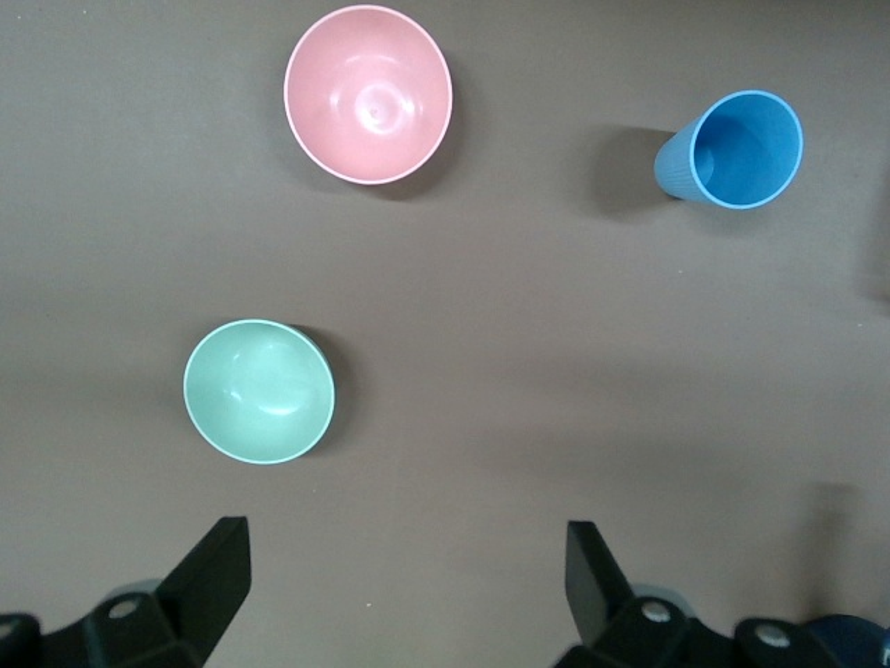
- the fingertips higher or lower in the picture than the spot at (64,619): higher
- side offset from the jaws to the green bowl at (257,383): left: 17 cm
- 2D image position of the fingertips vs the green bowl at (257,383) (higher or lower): lower
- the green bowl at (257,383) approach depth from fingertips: 36 cm
